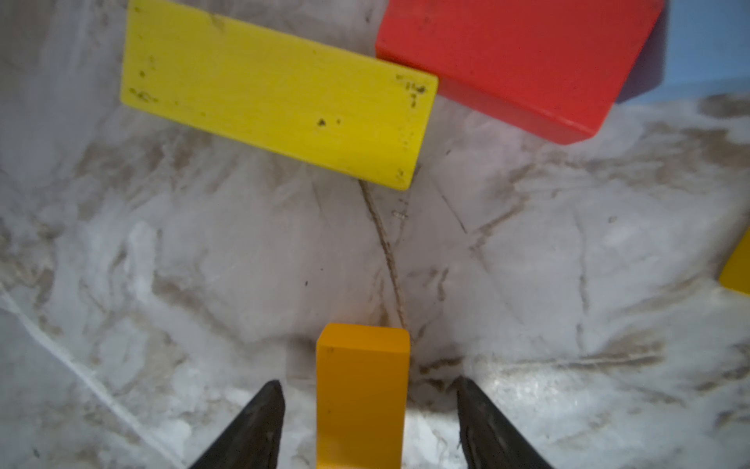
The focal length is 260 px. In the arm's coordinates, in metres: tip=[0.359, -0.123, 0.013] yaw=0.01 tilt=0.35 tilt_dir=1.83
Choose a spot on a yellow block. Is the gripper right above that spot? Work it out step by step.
Yellow block: at (329, 106)
Spot straight below the gripper: (370, 393)
Gap right in the image ≈ -0.011 m
Gap up in the image ≈ 0.089 m
Image right, in the arm's axes = (cos(yaw), sin(yaw)) = (cos(0.01), sin(0.01)) = (1.000, 0.010)
Image up, in the arm's axes = (-sin(yaw), cos(yaw)) = (-0.010, 1.000)
Move = gap right × image right + gap up × image up = -0.011 × (1.000, 0.010) + 0.089 × (-0.010, 1.000) = (-0.012, 0.089) m
Target = tip + move = (0.359, -0.123) + (-0.012, 0.089) = (0.347, -0.034) m
Distance to move = √((-0.012)² + 0.089²) = 0.090 m
Lined up (within 0.02 m)? 0.090 ≥ 0.02, so no
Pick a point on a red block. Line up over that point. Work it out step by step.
Red block: at (535, 62)
Spot straight below the gripper: (370, 393)
Gap right in the image ≈ 0.043 m
Gap up in the image ≈ 0.097 m
Image right, in the arm's axes = (cos(yaw), sin(yaw)) = (cos(0.01), sin(0.01)) = (1.000, 0.010)
Image up, in the arm's axes = (-sin(yaw), cos(yaw)) = (-0.010, 1.000)
Move = gap right × image right + gap up × image up = 0.043 × (1.000, 0.010) + 0.097 × (-0.010, 1.000) = (0.042, 0.097) m
Target = tip + move = (0.359, -0.123) + (0.042, 0.097) = (0.401, -0.026) m
Distance to move = √(0.042² + 0.097²) = 0.106 m
Lined up before the move (within 0.02 m)? 0.106 ≥ 0.02, so no
